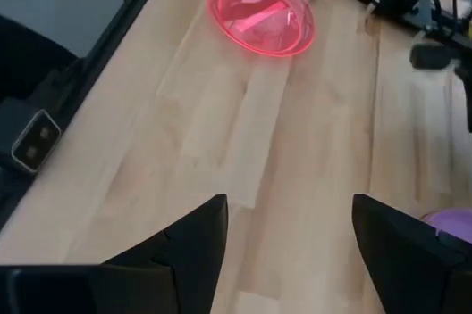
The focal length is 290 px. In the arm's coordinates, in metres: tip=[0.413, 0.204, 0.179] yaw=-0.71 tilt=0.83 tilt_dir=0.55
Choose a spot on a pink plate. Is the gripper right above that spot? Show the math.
Pink plate: at (264, 19)
Spot straight below the gripper: (214, 252)
Offset right in the picture ≈ 0.043 m
Offset up in the picture ≈ 0.315 m
Picture right, in the arm's axes = (cos(yaw), sin(yaw)) = (cos(-0.71), sin(-0.71)) = (0.758, -0.652)
Picture up, in the arm's axes = (-sin(yaw), cos(yaw)) = (0.652, 0.758)
Move = offset right × picture right + offset up × picture up = 0.043 × (0.758, -0.652) + 0.315 × (0.652, 0.758) = (0.238, 0.211) m
New position = tip + move = (0.413, 0.204) + (0.238, 0.211) = (0.651, 0.415) m
Length of the move = √(0.238² + 0.211²) = 0.318 m
Lined up (within 0.02 m)? 0.318 ≥ 0.02, so no
